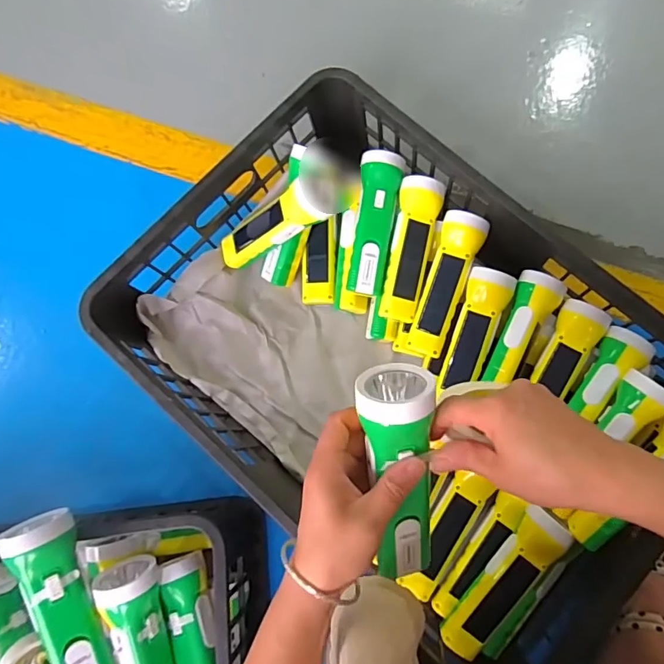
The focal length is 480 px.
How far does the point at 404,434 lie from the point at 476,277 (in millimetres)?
275

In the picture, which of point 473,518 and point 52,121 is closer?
point 473,518

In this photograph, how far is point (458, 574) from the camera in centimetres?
51.1

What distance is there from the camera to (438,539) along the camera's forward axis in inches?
20.29

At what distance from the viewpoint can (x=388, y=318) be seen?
56.5cm

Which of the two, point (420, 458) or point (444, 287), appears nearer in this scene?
point (420, 458)

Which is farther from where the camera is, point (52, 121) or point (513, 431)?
point (52, 121)

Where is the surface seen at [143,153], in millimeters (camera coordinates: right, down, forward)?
(-270, -261, 735)

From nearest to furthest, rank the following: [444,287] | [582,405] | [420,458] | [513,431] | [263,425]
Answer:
[513,431] < [420,458] < [582,405] < [444,287] < [263,425]

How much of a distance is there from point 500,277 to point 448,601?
35.8 cm

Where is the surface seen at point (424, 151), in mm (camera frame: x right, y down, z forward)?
(108, -206, 532)

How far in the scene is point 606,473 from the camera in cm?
23.7

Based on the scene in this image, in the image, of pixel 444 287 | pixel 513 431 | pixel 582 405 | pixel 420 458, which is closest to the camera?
pixel 513 431

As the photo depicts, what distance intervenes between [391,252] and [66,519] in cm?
41.6

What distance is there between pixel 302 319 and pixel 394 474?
35.5 centimetres

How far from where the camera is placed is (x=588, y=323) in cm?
48.5

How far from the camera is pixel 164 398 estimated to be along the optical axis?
497 mm

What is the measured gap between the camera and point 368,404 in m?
0.31

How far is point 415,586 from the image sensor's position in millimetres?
507

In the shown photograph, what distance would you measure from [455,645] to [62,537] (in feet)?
1.26

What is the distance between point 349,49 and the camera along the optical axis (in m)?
0.76

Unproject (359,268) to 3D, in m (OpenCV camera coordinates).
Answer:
(0.035, -0.074, 0.554)

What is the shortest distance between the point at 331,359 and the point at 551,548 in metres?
0.33
